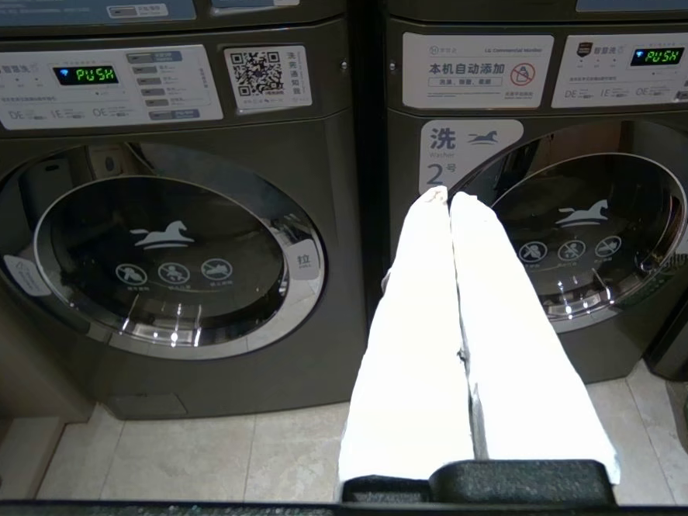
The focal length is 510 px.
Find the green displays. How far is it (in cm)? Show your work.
Location: (85, 75)
Opposite edges: (56, 76), (116, 74)
Apparent size = sqrt((116 - 56)^2 + (76 - 74)^2) = 60 px
True size: about 7.2 cm
Depth = focal length * true size / apparent size = 510 * 7.2 / 60 = 61.2 cm
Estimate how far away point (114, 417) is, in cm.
130.1
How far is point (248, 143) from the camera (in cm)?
72.8
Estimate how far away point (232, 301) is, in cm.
99.3
